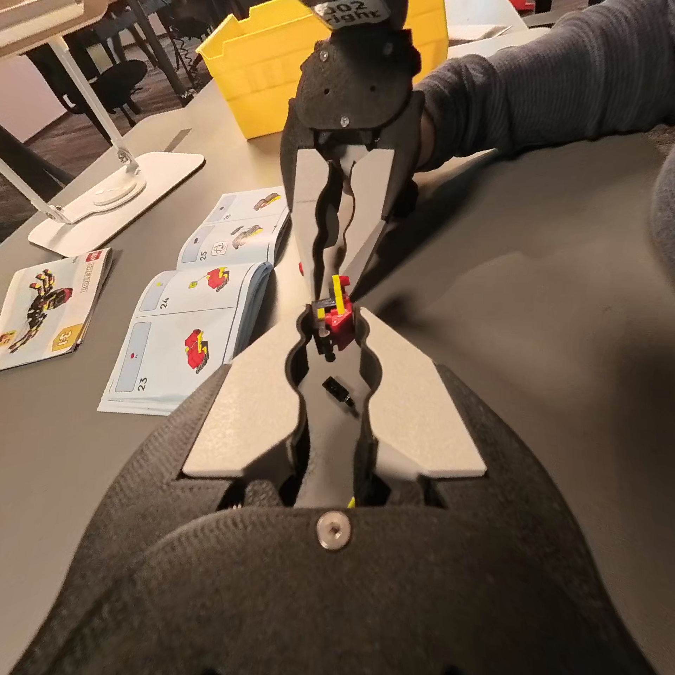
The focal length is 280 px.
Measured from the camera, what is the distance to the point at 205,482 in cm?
6.1

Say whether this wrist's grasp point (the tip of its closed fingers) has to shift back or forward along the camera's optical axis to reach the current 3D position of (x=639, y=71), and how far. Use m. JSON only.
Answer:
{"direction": "forward", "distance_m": 0.063}

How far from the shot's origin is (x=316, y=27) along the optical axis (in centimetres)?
31.8

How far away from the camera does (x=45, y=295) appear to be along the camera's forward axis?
0.286 meters

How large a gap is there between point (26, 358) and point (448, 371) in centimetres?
34.2

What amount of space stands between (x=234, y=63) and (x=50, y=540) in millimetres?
484

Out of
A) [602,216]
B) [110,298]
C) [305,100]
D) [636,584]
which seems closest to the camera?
[636,584]

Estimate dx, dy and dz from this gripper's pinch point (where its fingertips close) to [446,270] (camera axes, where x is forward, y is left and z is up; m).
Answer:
(0.059, -0.081, 0.035)

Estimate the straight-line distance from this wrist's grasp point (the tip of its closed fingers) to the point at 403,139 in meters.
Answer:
0.114

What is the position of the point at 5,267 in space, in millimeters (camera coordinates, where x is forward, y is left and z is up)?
(356, 418, 89)

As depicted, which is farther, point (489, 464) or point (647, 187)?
point (647, 187)

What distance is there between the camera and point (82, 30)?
190.5cm

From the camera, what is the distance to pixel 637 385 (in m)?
0.144

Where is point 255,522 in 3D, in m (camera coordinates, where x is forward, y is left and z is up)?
(0.051, 0.015, -0.033)

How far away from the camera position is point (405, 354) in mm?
100

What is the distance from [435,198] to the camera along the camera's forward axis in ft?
0.853

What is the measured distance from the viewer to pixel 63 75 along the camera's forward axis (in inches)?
71.52

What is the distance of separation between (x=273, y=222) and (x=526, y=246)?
0.712 feet

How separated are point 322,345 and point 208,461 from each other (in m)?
0.072

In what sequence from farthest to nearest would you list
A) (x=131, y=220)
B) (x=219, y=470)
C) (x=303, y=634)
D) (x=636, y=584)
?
1. (x=131, y=220)
2. (x=636, y=584)
3. (x=219, y=470)
4. (x=303, y=634)

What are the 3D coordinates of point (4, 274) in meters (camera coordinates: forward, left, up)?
(0.346, 0.407, 0.078)

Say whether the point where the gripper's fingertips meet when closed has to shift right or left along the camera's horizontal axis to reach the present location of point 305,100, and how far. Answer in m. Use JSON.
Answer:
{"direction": "left", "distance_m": 0.021}

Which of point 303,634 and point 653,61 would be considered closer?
point 303,634

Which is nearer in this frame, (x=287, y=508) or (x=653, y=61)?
(x=287, y=508)

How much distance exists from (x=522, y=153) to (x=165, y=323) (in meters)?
0.354

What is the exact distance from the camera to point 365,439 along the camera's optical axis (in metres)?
0.156
